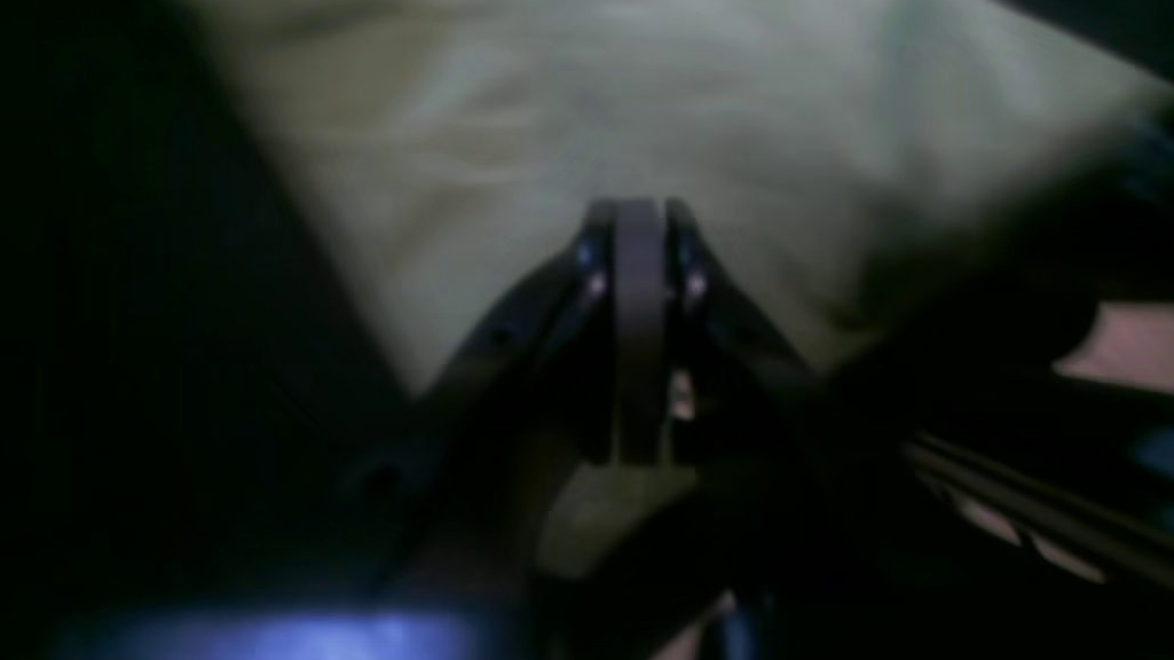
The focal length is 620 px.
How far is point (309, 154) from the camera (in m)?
0.17
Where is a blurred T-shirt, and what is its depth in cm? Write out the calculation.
Pixel: (633, 56)
Edge pixels: (250, 120), (1129, 120)
Size in the image = 1129 − 250 = 879 px
True size ≈ 25.8 cm
Distance = focal length × true size / size in the image = 620 × 25.8 / 879 = 18.2 cm
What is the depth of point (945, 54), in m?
0.19
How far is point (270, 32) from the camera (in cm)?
17.7
